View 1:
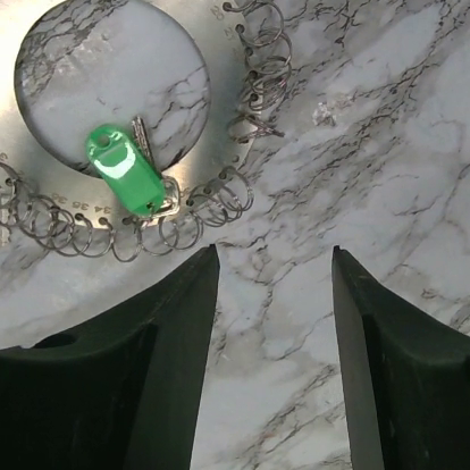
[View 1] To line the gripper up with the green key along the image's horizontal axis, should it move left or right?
left
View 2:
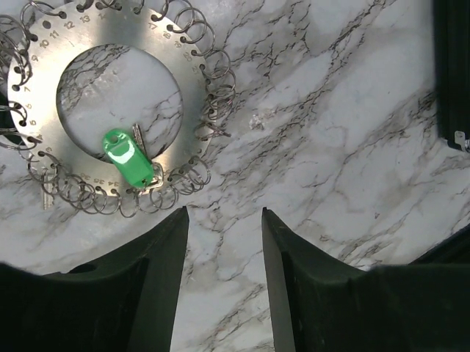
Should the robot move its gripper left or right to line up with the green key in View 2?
left
